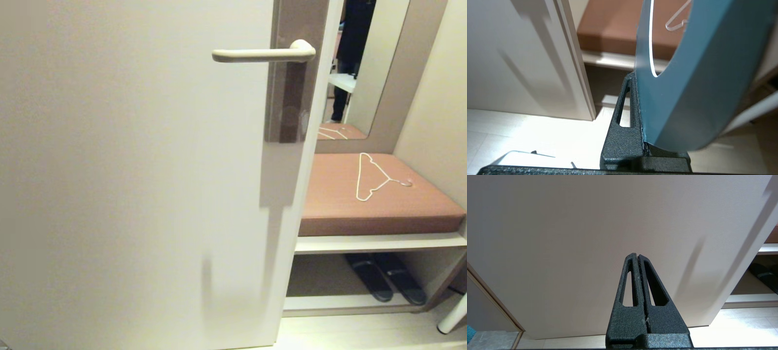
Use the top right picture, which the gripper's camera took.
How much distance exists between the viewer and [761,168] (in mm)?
893

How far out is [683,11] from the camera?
0.69 m

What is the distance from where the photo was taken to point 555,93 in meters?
0.70

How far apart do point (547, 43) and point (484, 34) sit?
0.17 meters

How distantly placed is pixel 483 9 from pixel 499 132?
803mm

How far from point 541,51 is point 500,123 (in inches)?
28.96

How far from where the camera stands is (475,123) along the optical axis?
0.95 m

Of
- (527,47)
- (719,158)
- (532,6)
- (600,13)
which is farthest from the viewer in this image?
(719,158)

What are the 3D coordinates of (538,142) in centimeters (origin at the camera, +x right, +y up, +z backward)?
(-46.9, -30.4, -90.2)

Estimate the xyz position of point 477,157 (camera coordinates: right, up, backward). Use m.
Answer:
(-0.770, -0.373, -0.862)

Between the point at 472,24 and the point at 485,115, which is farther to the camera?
the point at 485,115

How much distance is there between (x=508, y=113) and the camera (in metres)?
0.97

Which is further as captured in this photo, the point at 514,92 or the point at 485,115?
the point at 485,115

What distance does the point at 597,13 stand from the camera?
25.82 inches

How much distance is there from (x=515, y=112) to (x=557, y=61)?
678 millimetres

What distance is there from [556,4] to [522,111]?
0.80 m

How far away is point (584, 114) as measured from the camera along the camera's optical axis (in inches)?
34.59

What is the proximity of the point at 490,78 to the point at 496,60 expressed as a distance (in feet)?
0.52

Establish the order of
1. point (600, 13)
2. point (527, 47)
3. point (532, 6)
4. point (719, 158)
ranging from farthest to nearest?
point (719, 158)
point (600, 13)
point (527, 47)
point (532, 6)

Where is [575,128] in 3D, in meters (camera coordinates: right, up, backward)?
(-0.271, -0.234, -0.944)

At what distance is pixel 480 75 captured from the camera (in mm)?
637

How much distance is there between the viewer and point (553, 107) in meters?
0.83

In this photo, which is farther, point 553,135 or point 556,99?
point 553,135
